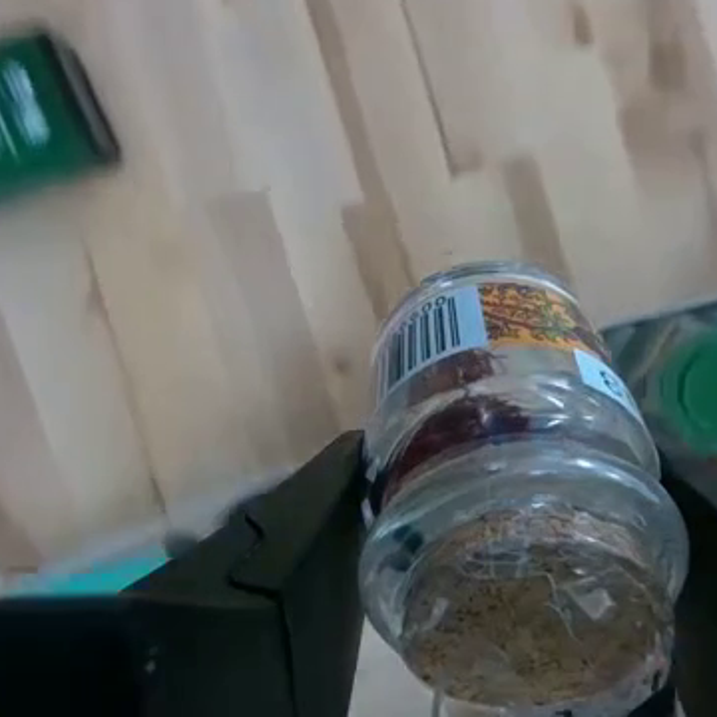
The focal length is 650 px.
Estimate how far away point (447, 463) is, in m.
0.075
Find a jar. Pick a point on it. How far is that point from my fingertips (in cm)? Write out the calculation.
Where the fingertips would meet: at (512, 466), depth: about 10.9 cm
Jar: at (524, 558), depth: about 6.8 cm
Forward = object depth - fingertip depth = 6.8 - 10.9 = -4.1 cm
Right of the fingertips: about -0.3 cm
Down from the fingertips: about 0.3 cm
Distance = sqrt(forward^2 + right^2 + down^2) = sqrt((-4.1)^2 + (-0.3)^2 + 0.3^2) = 4.1 cm
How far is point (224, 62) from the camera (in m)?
0.302
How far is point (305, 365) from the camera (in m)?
0.316
